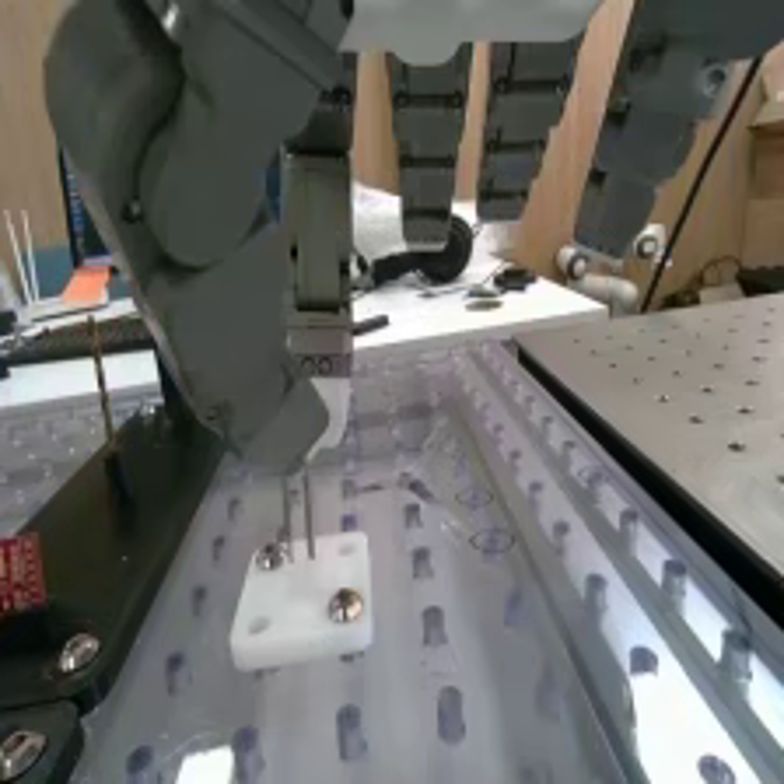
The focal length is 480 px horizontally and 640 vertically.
Does the white block seen at (281, 617) surpass 1 centimetre in width? -> yes
camera to the white block seen at (281, 617) distance pls
[centimeters] -> 13.7 centimetres
what length is the white block seen at (281, 617)
[centimeters] -> 4.0 centimetres
